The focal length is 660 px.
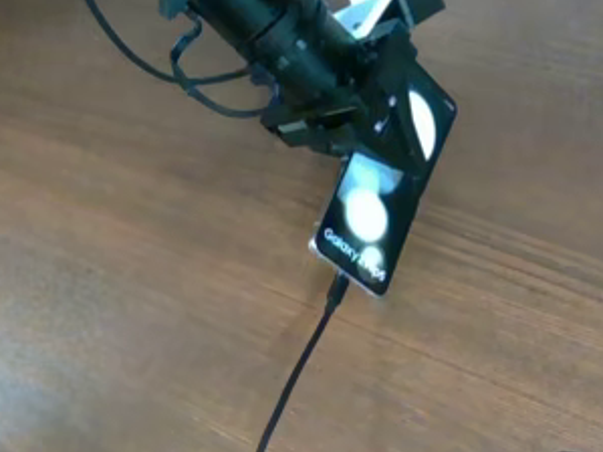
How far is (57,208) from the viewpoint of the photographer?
538mm

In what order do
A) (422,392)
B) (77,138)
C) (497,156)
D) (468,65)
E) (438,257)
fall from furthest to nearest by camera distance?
(77,138), (468,65), (497,156), (438,257), (422,392)

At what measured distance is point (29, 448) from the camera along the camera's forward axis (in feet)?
1.44

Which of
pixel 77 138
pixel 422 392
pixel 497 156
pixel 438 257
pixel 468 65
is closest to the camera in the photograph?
pixel 422 392

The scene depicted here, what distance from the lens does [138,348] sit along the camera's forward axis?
0.46 meters

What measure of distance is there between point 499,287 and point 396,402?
10.2 cm

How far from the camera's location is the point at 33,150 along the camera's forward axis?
0.58 meters

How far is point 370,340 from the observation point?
1.441ft

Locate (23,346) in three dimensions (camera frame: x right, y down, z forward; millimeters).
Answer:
(-214, 92, 480)

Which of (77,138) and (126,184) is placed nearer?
(126,184)

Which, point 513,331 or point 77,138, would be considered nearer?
point 513,331

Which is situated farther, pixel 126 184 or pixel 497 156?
pixel 126 184

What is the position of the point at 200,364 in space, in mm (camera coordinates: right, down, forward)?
(-71, 97, 450)

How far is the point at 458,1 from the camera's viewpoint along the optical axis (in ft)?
1.87

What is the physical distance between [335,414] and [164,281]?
0.533ft

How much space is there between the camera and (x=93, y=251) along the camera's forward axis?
511 millimetres

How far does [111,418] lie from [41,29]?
0.42m

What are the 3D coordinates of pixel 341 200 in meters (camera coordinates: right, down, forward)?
(0.025, -0.016, 0.438)

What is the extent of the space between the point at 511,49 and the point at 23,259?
0.43 m

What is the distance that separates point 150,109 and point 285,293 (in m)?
0.22

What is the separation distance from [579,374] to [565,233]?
0.314 feet

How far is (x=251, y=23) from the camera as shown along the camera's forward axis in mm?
364

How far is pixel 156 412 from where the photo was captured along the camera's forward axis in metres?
0.44
